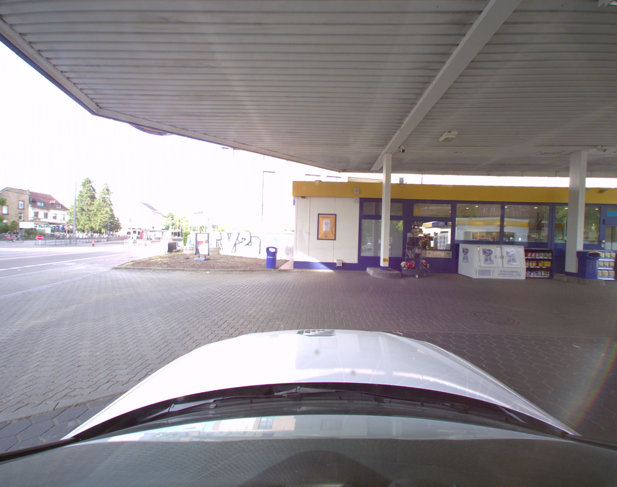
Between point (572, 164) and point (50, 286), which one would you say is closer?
point (50, 286)

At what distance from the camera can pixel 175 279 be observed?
8.44m

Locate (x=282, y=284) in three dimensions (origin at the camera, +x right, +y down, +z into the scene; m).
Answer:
(-0.91, 1.28, 6.98)

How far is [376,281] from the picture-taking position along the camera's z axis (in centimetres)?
738

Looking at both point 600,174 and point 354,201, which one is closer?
point 354,201

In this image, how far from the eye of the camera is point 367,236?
9383 millimetres

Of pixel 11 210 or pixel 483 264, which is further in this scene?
pixel 11 210

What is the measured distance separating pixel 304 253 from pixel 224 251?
11326 mm

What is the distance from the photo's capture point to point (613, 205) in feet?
29.5

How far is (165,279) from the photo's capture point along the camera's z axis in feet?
27.7

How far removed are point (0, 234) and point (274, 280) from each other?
59395 mm

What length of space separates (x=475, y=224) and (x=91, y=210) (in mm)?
85631

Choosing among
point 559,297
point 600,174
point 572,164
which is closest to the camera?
point 559,297

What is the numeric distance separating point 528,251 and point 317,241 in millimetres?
7970

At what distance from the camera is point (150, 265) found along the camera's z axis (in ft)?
36.7

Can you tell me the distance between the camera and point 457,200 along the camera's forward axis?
9180 millimetres

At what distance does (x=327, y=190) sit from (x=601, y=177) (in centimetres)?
1249

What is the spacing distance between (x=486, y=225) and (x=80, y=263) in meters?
24.3

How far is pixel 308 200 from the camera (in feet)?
30.8

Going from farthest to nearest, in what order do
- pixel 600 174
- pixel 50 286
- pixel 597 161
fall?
pixel 600 174 → pixel 597 161 → pixel 50 286

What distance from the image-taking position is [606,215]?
29.5 feet

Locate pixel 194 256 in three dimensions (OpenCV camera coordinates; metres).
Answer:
(-7.98, 0.99, 15.61)

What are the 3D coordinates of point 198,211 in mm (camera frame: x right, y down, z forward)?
(-9330, -2472, 18825)
